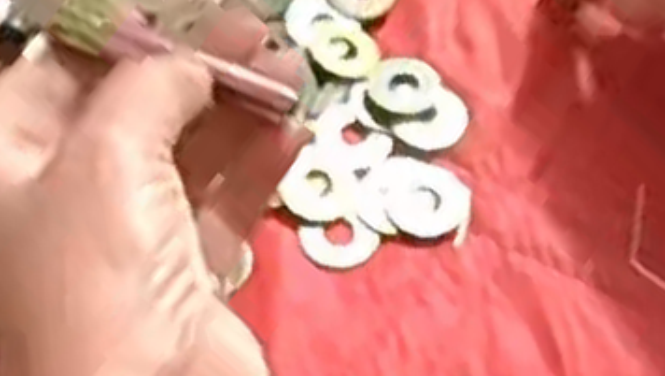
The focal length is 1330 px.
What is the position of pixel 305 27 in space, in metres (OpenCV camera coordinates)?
(-0.009, -0.054, 0.454)

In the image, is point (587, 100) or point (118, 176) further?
point (587, 100)

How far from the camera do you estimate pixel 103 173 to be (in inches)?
11.76

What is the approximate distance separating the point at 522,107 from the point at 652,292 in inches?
3.12

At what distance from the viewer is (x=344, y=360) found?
1.288ft

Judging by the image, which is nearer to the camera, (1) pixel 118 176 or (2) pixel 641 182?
(1) pixel 118 176

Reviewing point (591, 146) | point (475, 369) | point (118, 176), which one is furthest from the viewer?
point (591, 146)

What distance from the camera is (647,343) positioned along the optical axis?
0.393 meters

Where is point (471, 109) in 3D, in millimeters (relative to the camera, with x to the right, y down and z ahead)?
(46, -26, 443)

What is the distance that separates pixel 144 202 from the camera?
30.0 cm

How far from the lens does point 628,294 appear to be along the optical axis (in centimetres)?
40.2

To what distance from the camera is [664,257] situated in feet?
1.342

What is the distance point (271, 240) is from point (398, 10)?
0.097 m

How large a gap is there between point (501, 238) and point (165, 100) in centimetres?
13.5

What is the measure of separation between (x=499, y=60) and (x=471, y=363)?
11.3cm

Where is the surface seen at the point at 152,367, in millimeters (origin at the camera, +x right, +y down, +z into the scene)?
(-38, 38, 287)

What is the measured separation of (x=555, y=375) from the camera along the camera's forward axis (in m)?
0.389

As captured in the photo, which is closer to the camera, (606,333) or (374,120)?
(606,333)

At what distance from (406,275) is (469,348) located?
32mm

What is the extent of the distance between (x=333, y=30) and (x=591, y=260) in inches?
4.67

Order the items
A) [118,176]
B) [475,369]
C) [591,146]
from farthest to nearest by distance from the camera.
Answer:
[591,146]
[475,369]
[118,176]

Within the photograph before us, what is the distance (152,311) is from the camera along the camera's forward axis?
0.956 ft

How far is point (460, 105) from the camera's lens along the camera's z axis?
442 millimetres
